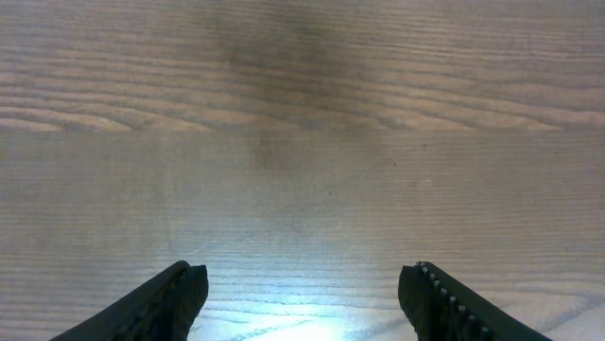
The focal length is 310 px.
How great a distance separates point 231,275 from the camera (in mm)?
285

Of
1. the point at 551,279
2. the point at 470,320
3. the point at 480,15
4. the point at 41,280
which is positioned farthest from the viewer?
the point at 480,15

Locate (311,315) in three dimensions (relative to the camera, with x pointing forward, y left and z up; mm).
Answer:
(289, -6, -136)

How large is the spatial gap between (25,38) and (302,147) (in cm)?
27.9

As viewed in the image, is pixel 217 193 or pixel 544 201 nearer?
pixel 217 193

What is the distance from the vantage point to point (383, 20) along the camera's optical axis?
324 mm

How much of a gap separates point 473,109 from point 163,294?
1.124 feet

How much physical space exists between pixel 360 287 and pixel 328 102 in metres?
0.184

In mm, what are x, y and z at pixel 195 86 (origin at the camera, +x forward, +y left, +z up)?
(297, 106, 82)

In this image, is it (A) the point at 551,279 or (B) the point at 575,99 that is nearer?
(A) the point at 551,279

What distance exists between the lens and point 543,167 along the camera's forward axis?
32.7cm

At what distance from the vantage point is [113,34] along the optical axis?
29.4cm

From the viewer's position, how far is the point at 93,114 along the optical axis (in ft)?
0.937

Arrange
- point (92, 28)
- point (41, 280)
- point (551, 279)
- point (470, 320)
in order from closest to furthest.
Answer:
1. point (470, 320)
2. point (41, 280)
3. point (92, 28)
4. point (551, 279)

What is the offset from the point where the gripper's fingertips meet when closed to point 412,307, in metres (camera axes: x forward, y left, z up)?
(0.002, -0.035, -0.010)

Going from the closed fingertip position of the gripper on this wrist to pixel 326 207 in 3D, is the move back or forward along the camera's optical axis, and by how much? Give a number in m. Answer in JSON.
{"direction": "forward", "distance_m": 0.204}

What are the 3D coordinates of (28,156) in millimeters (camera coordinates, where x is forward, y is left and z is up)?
(277, 251, 13)

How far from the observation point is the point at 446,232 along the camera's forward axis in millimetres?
309

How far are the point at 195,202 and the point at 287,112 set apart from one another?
0.124 meters

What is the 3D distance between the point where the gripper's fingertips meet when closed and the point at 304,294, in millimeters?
212

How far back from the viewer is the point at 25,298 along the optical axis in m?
0.266

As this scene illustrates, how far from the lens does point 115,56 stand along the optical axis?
292mm

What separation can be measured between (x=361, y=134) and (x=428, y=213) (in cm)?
10.5

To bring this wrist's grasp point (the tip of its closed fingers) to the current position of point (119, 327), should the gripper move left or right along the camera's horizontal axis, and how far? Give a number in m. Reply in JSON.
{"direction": "left", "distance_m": 0.035}

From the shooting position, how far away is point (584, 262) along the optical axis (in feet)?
1.056

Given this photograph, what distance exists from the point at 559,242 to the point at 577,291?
0.053 meters
